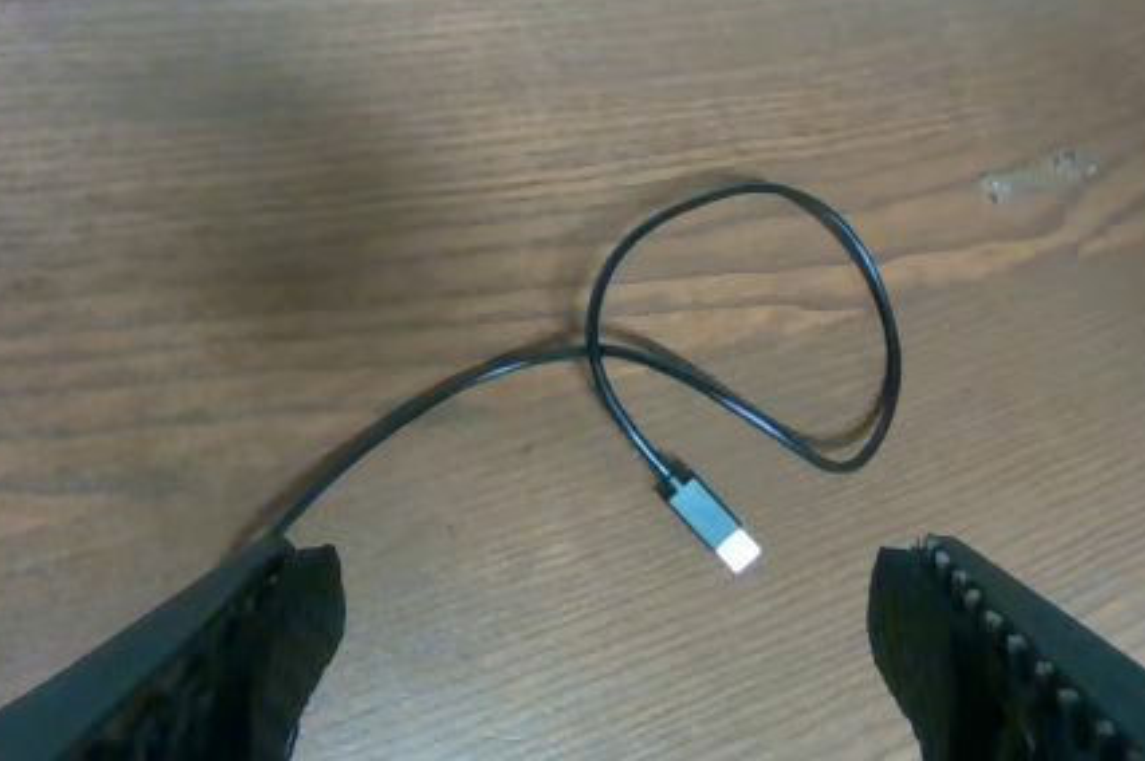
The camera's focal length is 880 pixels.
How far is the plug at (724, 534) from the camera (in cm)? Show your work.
True size ~ 4.3 cm
Endpoints: (673, 480), (752, 564)
Size in the image = sqrt((752 - 673)**2 + (564 - 480)**2) = 115 px
Distance from the camera = focal length * true size / size in the image = 880 * 4.3 / 115 = 32.9 cm
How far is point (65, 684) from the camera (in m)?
0.06
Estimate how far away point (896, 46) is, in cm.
45.3
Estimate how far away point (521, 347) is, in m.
0.33
